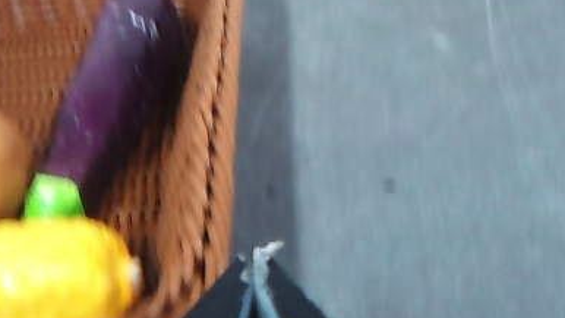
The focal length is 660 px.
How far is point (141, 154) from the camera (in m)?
0.298
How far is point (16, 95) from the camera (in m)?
0.341
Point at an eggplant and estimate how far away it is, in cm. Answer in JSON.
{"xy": [128, 76], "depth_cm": 28.6}
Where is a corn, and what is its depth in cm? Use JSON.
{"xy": [63, 274], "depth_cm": 20.0}
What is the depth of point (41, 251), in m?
0.205
